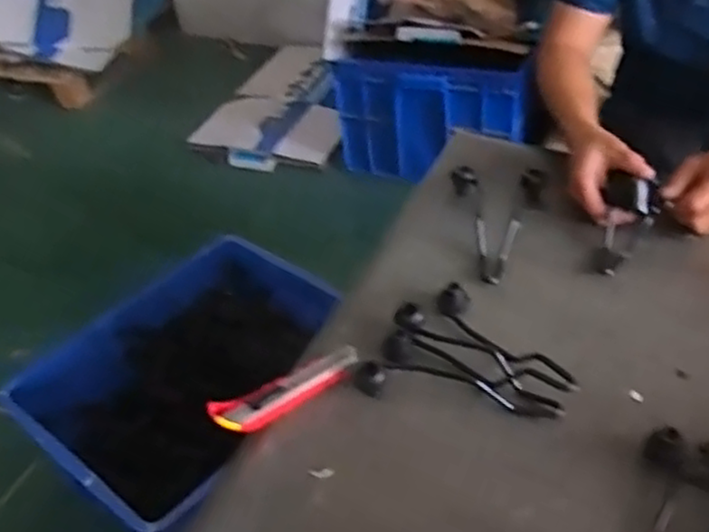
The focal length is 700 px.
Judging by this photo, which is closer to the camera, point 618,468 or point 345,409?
point 618,468

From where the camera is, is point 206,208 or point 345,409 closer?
point 345,409

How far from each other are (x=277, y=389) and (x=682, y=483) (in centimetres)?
38.2

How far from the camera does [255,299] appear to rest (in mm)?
1628

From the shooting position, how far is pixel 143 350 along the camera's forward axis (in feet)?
4.55

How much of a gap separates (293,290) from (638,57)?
0.88m

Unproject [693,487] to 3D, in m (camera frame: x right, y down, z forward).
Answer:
(0.294, 0.192, 0.573)

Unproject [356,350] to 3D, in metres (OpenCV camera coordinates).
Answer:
(0.003, 0.088, 0.716)

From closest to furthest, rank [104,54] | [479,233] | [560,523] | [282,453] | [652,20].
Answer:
[560,523] < [282,453] < [479,233] < [652,20] < [104,54]

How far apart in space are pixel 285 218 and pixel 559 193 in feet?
4.83

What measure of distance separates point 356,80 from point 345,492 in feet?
5.30

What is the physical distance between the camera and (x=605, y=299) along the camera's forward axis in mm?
750

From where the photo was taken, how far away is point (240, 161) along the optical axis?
2.31 m

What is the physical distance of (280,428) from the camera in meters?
0.65

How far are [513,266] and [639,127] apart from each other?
527 millimetres

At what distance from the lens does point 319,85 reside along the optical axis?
2613mm

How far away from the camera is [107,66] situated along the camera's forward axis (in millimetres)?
2741

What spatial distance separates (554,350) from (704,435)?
163mm

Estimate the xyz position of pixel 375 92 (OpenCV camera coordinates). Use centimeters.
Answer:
(6.6, -48.6, 206.6)

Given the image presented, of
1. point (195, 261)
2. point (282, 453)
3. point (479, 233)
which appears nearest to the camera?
point (282, 453)

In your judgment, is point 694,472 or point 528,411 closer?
point 694,472

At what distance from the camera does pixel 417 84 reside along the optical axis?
1985mm

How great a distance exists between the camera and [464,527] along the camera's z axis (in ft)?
1.90
